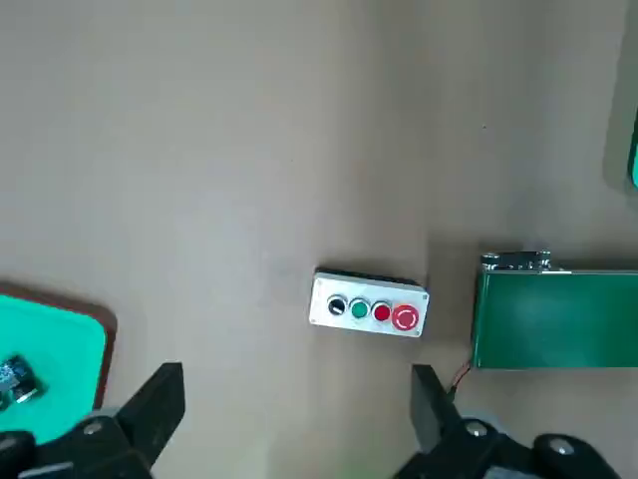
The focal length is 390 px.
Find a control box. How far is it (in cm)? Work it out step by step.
Location: (384, 304)
Edges: (311, 295), (425, 310)
Span in pixels = √((425 - 311)² + (310 - 295)²) = 115 px
Physical span ≈ 17.0 cm
Depth = focal length × physical span / span in pixels = 390 × 17.0 / 115 = 57.7 cm
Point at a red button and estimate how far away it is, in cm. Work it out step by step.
Location: (404, 314)
Edges: (392, 317), (418, 317)
Span in pixels = 418 - 392 = 26 px
Physical span ≈ 3.7 cm
Depth = focal length × physical span / span in pixels = 390 × 3.7 / 26 = 55.5 cm
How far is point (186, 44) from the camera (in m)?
0.55
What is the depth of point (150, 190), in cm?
59.0
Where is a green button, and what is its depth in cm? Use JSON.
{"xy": [360, 308], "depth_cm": 55.8}
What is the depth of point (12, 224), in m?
0.59
